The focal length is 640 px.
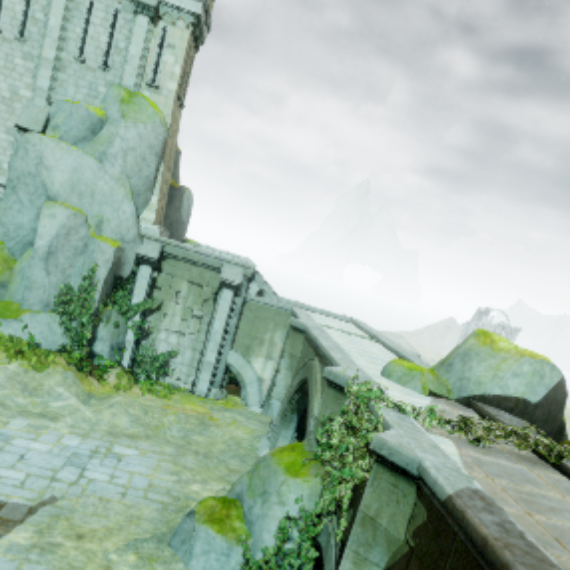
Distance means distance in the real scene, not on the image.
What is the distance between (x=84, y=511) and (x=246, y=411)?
43.2 ft

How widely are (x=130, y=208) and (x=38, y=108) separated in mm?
5247

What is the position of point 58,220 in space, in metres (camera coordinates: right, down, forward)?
(-8.27, -2.14, 24.72)

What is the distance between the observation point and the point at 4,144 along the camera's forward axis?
27.3 m

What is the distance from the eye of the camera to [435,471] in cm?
784

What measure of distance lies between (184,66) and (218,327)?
10791 mm

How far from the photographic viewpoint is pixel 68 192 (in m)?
25.8

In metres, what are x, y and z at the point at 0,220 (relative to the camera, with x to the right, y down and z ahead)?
(-11.18, -2.29, 26.71)

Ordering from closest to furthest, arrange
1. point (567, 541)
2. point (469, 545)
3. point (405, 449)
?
1. point (469, 545)
2. point (567, 541)
3. point (405, 449)

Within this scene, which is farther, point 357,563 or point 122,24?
point 122,24

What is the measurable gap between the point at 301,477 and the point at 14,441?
9379 millimetres

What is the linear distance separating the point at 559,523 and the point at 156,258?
2136 cm

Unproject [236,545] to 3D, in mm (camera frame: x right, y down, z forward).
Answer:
(-1030, 5479, 12698)

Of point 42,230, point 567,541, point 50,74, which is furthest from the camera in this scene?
point 50,74

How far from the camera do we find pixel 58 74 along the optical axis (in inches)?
1084

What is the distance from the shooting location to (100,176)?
2627cm

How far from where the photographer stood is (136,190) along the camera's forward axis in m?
27.2

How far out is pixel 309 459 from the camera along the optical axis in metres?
13.1

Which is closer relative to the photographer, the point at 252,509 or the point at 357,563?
the point at 357,563

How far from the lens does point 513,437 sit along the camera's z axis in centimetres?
1134

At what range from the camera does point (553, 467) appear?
11235 mm

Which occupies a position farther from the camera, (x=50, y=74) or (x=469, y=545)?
(x=50, y=74)

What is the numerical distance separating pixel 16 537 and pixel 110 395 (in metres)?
11.3
